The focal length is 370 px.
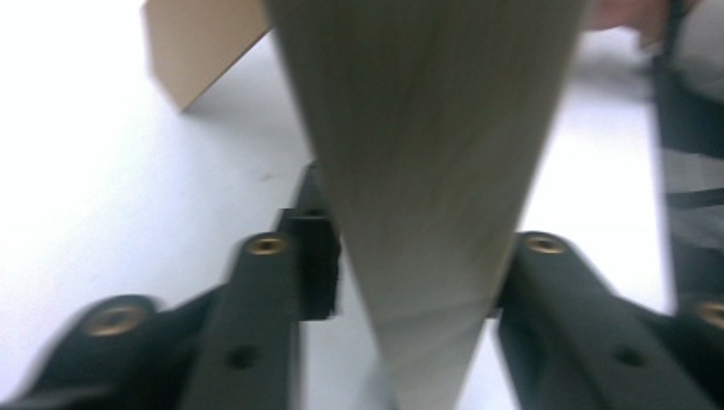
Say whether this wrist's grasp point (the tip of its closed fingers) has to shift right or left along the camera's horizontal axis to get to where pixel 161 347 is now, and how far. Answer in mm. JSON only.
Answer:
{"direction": "left", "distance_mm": 37}

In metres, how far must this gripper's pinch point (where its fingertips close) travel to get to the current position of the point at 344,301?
0.066

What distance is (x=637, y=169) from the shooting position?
0.793 feet

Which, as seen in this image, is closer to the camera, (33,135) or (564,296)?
(564,296)

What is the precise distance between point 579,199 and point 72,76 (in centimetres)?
32.0

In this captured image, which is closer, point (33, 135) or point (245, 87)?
point (33, 135)

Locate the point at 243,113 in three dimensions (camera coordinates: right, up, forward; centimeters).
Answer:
(-7.3, 5.6, 22.8)

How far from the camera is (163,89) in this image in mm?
229

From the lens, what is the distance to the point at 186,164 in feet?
0.640

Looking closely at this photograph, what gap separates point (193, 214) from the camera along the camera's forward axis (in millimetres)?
175

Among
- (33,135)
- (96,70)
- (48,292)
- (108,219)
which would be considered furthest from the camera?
(96,70)

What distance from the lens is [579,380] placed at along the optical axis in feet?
0.171

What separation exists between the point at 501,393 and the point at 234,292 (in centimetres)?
11.9

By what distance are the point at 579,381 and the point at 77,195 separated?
207mm

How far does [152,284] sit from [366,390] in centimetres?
9.5

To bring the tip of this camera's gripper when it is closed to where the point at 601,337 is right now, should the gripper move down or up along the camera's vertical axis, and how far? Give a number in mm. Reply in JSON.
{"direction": "down", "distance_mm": 25}

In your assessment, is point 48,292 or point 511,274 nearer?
point 511,274

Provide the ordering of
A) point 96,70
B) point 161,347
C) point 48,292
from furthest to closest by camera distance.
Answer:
point 96,70 > point 48,292 > point 161,347

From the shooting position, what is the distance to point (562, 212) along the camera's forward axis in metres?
0.207

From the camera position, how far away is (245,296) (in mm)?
64

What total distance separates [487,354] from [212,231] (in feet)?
0.425

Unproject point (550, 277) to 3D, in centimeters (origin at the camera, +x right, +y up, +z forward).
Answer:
(3.5, -1.3, 6.9)

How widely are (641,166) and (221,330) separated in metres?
0.284

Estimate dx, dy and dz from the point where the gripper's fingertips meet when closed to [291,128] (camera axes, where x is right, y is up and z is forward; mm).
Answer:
(-48, 41, 116)

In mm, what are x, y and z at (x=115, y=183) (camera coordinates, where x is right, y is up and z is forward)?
(-121, 11, 181)

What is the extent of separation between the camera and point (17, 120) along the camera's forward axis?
0.201m

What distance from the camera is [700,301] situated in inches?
2.53
